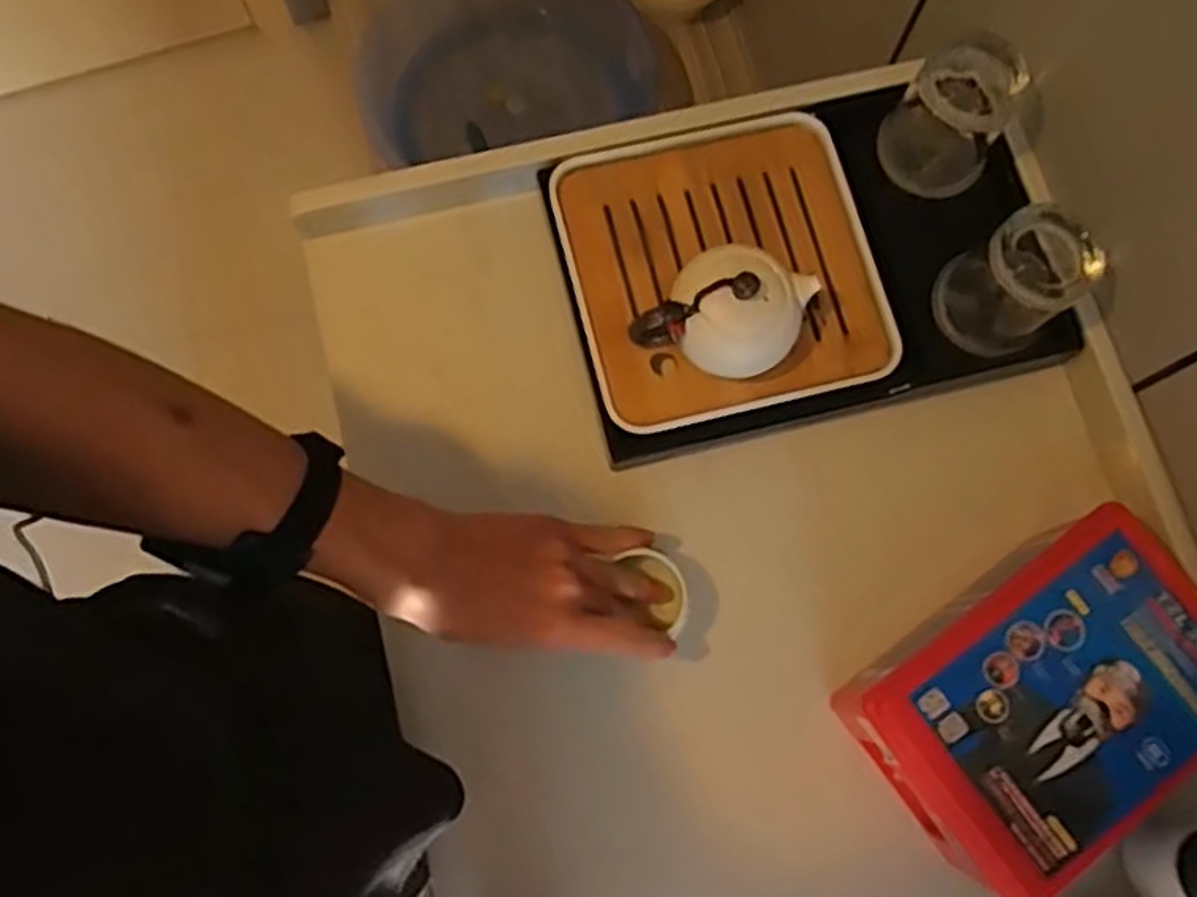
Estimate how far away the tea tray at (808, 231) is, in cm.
63.3
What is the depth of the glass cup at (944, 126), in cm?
62.5
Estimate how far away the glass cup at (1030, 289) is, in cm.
59.9
